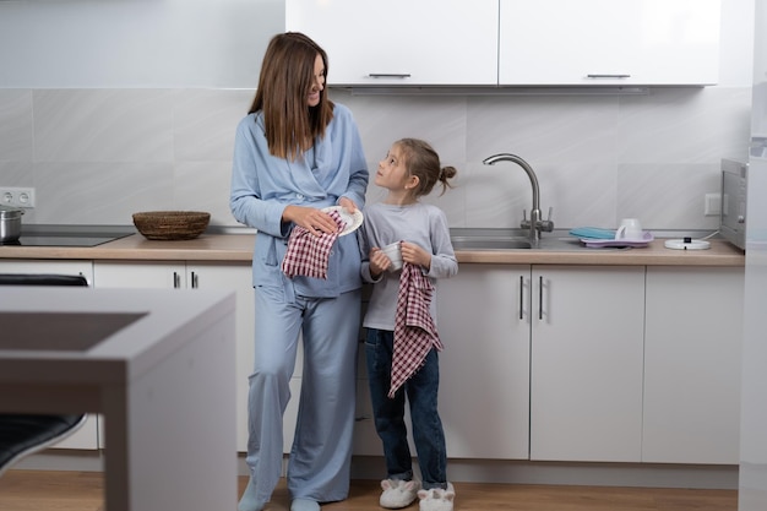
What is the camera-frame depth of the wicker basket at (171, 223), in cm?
373.6
